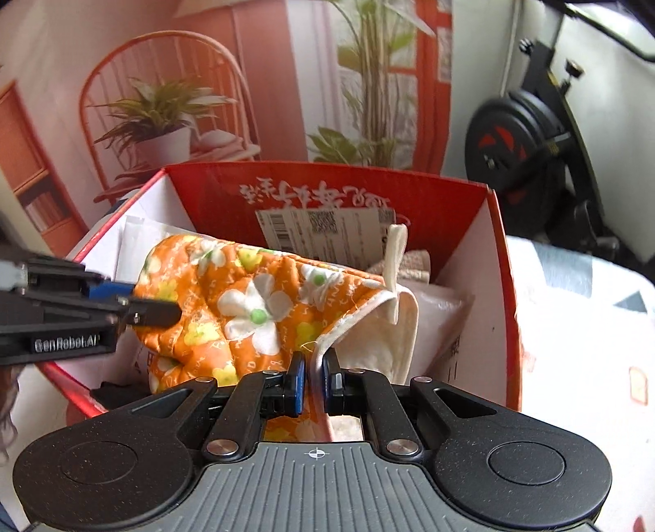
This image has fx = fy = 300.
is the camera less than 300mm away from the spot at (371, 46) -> No
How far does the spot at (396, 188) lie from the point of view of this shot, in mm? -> 226mm
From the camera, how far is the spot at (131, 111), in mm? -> 535mm
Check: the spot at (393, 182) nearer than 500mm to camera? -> Yes
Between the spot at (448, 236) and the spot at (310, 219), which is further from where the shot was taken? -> The spot at (310, 219)
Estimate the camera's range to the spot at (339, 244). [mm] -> 285mm
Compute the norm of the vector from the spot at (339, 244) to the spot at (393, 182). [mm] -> 83mm
